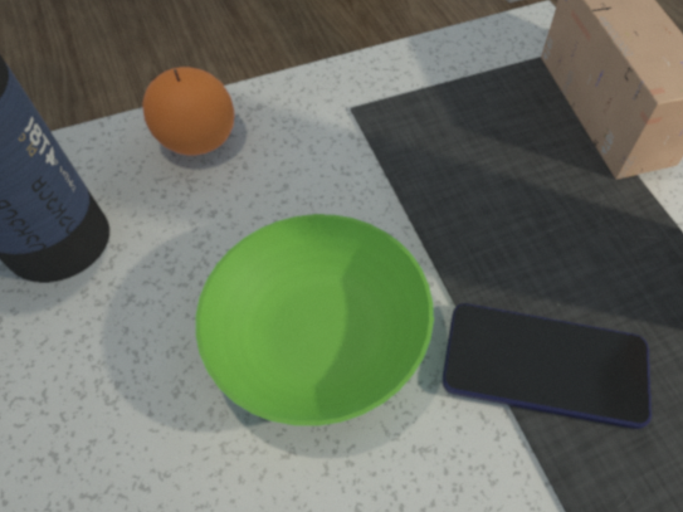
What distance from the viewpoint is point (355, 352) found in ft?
1.358

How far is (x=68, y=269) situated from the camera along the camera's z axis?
1.492 ft

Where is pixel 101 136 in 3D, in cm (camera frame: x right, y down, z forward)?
(-20.3, -10.2, 53.7)

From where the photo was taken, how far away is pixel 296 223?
43.8cm

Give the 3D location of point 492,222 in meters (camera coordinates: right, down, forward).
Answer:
(0.124, -0.028, 0.470)

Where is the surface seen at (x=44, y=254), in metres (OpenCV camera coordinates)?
(-0.202, 0.000, 0.433)

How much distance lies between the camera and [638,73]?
0.431 meters

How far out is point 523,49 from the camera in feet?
1.916

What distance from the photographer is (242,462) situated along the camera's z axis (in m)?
0.383

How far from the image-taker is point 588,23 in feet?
1.575

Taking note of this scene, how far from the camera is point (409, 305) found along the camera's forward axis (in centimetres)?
41.3

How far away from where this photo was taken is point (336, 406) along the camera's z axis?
0.379 m
